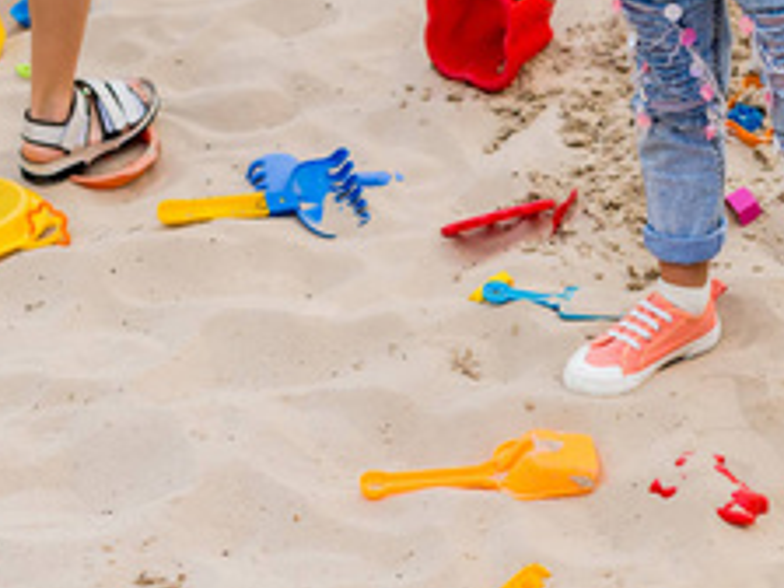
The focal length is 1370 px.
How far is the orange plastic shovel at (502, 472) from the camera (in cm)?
209.4
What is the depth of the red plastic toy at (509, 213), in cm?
266.8
